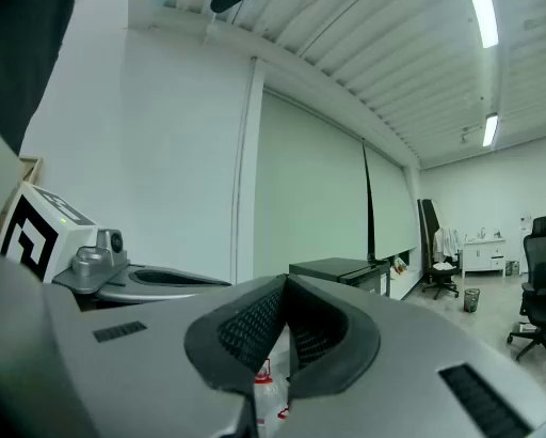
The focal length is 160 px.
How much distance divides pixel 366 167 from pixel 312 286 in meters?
2.64

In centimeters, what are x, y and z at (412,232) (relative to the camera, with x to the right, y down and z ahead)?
(295.5, 37.0, 275.9)

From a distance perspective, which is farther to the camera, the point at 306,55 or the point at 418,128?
the point at 418,128

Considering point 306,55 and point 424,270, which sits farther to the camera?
point 424,270

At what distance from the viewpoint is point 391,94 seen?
4.977 ft

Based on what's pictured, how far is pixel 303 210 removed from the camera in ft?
4.83

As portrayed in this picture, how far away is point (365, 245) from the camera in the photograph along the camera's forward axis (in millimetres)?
1979

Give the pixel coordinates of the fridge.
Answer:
[348,272]

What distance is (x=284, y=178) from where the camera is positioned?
54.69 inches

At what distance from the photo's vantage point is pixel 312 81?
4.288ft

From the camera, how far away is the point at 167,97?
2.591ft

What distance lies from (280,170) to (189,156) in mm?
764

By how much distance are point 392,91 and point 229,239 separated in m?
2.71

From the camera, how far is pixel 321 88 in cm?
136.9

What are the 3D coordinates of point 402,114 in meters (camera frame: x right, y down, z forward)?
(2.143, -1.692, 1.845)

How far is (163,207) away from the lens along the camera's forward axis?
81.5 cm

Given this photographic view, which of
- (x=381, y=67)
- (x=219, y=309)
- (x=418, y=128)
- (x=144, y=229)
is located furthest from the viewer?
(x=418, y=128)

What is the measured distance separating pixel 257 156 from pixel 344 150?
1340 mm
